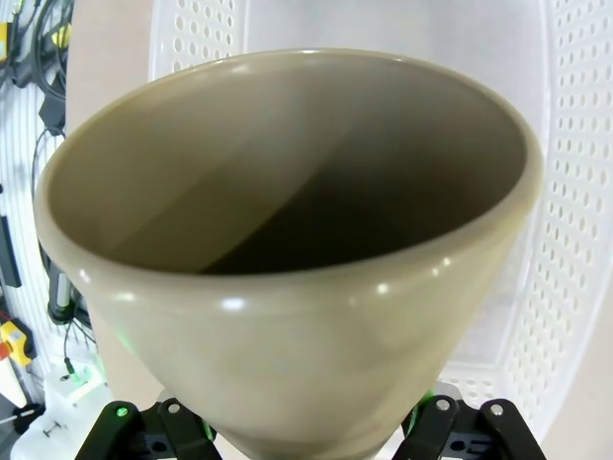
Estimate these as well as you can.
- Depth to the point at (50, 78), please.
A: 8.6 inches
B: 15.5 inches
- B
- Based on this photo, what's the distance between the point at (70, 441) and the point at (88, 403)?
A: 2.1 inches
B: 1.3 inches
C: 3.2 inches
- C
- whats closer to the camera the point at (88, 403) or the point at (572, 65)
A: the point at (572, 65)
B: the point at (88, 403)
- A
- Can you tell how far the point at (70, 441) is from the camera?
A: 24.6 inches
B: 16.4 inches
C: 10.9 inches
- B
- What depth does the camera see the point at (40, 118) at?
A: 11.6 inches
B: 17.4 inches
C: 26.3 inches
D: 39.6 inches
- B
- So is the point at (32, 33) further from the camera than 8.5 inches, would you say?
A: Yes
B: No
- A
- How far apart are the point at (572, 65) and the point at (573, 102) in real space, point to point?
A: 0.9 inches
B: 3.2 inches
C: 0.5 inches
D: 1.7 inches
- A
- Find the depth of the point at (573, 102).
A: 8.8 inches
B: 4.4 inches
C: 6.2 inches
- C
